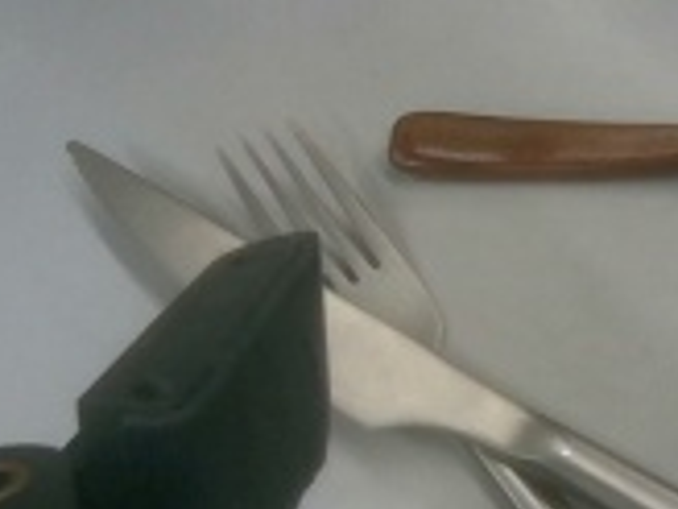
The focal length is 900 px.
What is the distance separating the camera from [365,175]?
217 mm

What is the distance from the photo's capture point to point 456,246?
20.4 centimetres

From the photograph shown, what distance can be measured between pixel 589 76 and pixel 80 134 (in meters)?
0.128

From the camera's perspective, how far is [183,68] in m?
0.244

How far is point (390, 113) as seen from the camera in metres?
0.224

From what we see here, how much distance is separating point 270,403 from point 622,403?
0.379 feet

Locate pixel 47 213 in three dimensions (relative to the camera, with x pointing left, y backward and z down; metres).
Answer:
(0.067, -0.232, -0.010)

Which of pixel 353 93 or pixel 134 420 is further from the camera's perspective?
pixel 353 93

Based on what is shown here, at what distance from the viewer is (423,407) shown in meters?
0.178

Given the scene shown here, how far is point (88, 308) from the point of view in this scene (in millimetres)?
218

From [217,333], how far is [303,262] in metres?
0.016

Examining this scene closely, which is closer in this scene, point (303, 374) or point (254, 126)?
point (303, 374)

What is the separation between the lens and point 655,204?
0.197m

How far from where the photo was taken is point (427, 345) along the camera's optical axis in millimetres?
193

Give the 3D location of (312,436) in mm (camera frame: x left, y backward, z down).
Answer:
(2, -97, 19)

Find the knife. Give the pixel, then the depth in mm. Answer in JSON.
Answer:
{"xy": [481, 403], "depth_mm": 176}

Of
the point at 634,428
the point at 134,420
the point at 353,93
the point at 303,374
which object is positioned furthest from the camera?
the point at 353,93

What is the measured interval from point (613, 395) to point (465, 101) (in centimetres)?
8.2
